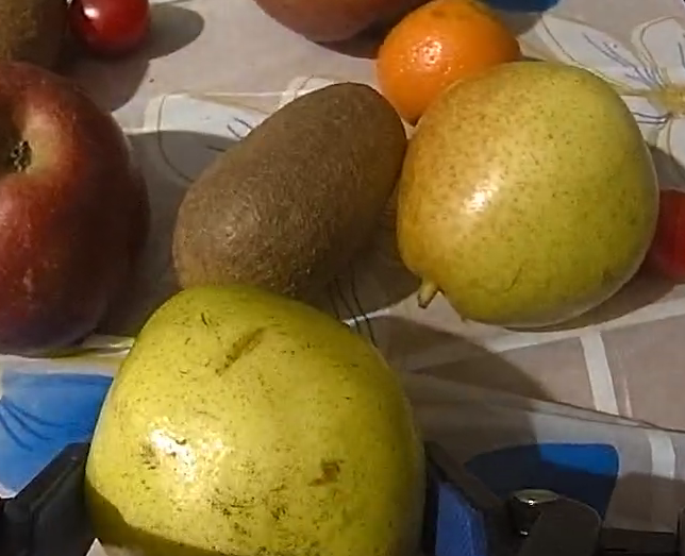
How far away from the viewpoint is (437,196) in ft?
0.571

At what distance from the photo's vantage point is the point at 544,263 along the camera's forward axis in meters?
0.169

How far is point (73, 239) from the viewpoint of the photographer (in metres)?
0.157

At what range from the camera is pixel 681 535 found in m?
0.091

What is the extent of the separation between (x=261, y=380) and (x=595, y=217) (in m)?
0.091

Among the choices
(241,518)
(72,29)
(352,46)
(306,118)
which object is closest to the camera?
(241,518)

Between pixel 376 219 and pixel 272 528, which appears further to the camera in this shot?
pixel 376 219

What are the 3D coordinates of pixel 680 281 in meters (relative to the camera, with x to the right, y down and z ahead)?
(0.095, 0.001, 0.209)

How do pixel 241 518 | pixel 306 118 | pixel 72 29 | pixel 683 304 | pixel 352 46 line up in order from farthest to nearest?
pixel 352 46 → pixel 72 29 → pixel 683 304 → pixel 306 118 → pixel 241 518

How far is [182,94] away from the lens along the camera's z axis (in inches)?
9.26

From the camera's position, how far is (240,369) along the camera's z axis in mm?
113

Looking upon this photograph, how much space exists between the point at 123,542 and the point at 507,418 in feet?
0.323

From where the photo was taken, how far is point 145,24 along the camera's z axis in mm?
240

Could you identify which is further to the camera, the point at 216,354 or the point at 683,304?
the point at 683,304

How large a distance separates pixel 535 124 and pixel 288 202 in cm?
5.7

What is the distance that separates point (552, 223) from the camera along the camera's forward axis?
16.6cm

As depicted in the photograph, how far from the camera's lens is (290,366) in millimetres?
115

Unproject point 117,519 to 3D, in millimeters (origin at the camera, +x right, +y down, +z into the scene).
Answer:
(-33, 36, 112)

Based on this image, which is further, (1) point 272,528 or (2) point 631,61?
(2) point 631,61

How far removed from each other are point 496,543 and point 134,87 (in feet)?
0.610

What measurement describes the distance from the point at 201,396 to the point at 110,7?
16.6 cm

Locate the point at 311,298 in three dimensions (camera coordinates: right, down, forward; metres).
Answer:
(-0.007, 0.004, 0.178)

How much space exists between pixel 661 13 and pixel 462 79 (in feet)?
0.503
